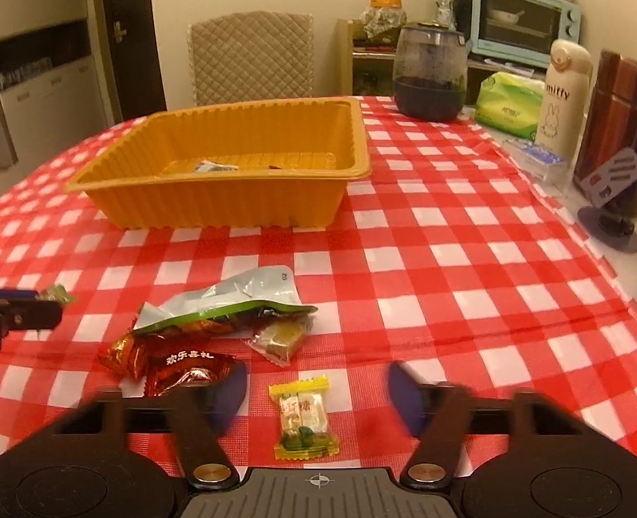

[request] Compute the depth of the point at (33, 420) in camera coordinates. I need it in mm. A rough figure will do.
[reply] 161 mm.
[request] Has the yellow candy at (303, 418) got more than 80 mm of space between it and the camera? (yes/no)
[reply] Yes.
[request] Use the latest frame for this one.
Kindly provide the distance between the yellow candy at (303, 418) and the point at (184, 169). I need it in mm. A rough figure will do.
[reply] 357 mm.
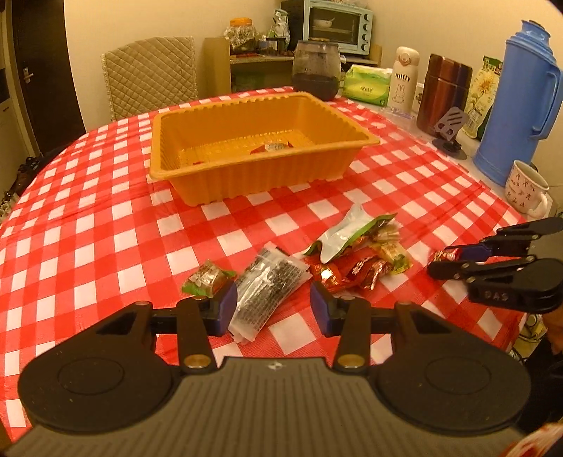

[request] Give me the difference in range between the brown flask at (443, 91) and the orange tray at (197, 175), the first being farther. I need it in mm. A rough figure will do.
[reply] 186 mm.
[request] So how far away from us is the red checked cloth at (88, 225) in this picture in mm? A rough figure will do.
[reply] 268 mm.
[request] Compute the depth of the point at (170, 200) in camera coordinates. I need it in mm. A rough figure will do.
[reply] 303 mm.
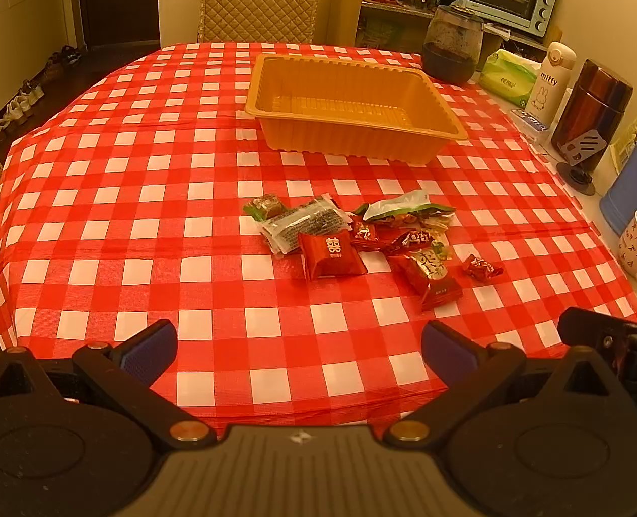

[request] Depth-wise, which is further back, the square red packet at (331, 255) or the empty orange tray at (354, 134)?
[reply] The empty orange tray.
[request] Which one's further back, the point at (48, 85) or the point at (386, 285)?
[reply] The point at (48, 85).
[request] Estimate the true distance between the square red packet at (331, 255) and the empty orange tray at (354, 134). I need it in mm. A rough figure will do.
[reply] 178 mm.
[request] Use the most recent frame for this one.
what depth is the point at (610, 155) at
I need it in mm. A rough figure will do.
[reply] 658 mm.
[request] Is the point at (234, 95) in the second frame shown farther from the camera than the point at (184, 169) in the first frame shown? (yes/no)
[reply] Yes.
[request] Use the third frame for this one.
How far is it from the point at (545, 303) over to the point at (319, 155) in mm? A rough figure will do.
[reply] 324 mm.
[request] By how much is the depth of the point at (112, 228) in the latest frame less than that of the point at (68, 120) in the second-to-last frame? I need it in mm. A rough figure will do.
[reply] 1717 mm.
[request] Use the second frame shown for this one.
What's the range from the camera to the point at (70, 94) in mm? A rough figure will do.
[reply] 1888 mm.
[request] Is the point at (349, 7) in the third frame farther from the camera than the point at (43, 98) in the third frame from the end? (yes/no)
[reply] No.
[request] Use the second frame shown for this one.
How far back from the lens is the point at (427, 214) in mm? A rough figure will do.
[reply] 294 mm.
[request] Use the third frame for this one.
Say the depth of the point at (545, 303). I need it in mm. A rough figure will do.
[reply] 350 mm.
